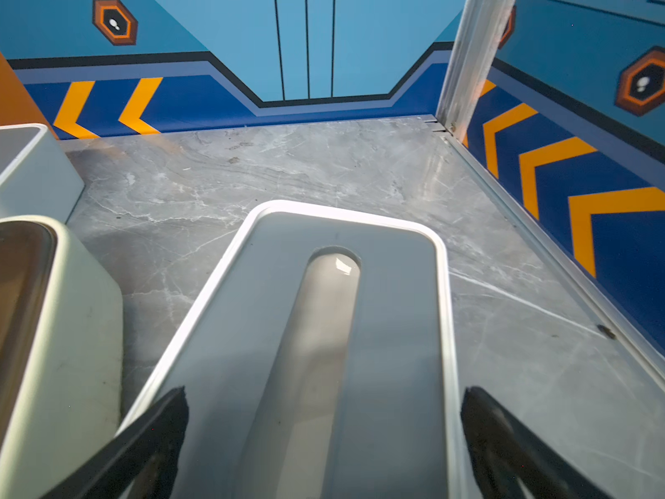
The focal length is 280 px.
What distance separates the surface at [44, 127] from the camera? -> 255 mm.
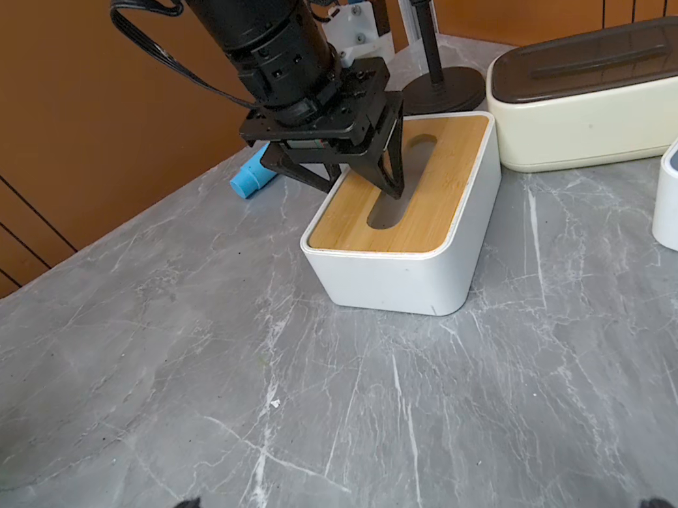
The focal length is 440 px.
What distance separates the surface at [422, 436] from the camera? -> 270 mm.
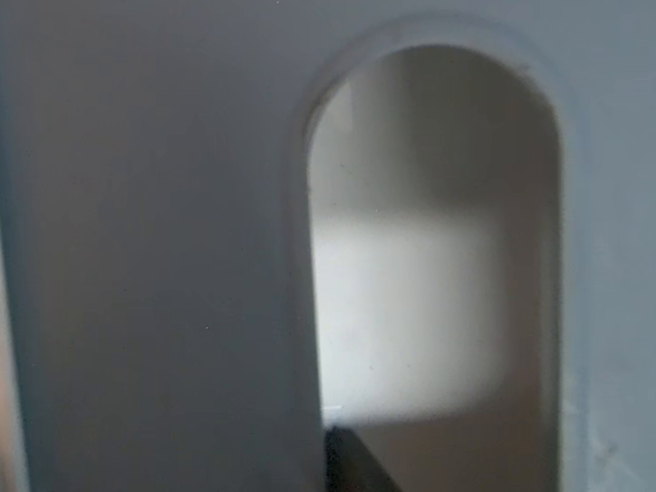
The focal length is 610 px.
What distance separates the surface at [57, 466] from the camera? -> 83 mm.
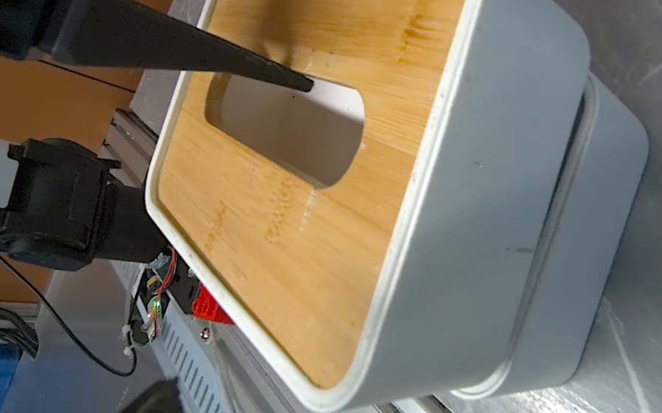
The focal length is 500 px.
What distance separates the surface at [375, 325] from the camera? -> 127 mm.
